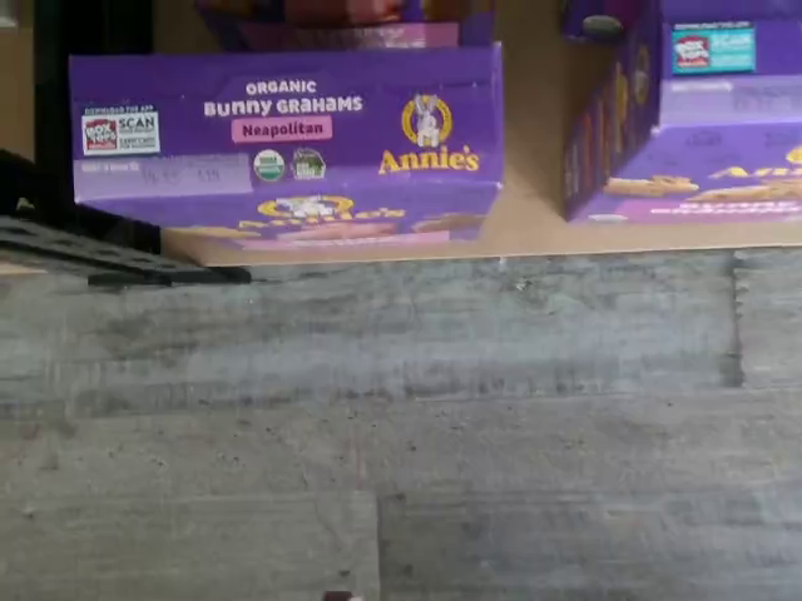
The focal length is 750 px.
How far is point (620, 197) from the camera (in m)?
0.343
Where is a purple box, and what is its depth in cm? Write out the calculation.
Pixel: (260, 150)
Edges: (74, 155), (501, 144)
Span in pixels = sqrt((501 - 74)^2 + (155 - 144)^2) = 427 px
Physical span ≈ 13.4 cm
Depth = focal length * physical span / span in pixels = 750 * 13.4 / 427 = 23.5 cm
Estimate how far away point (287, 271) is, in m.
0.514
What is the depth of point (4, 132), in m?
0.448
